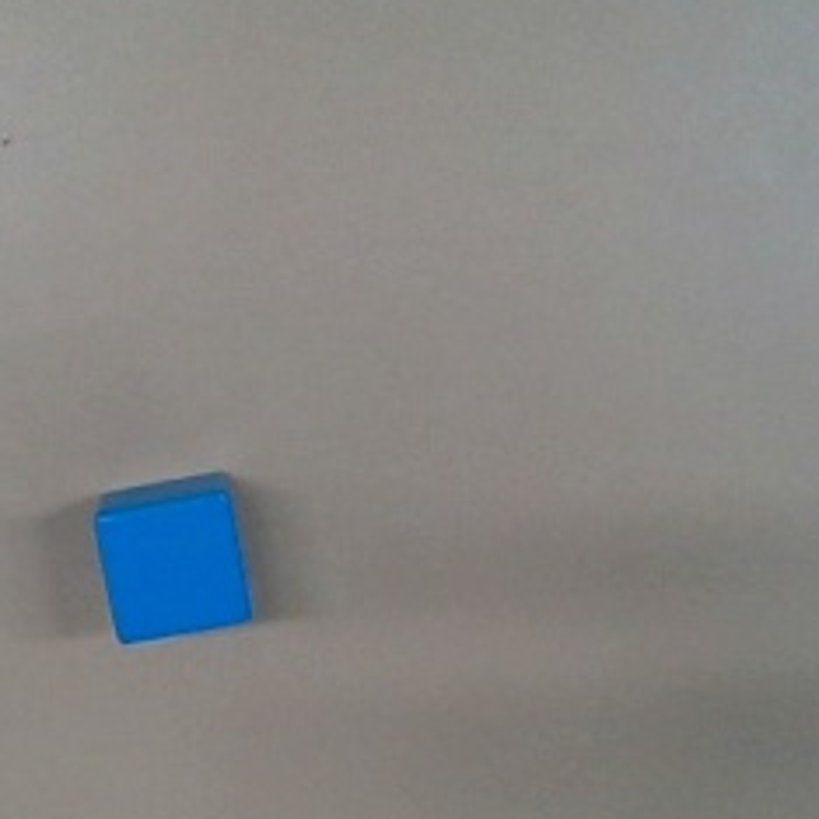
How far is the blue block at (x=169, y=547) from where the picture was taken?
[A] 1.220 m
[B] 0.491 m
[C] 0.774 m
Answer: [B]
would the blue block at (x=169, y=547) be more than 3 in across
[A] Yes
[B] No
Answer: [B]
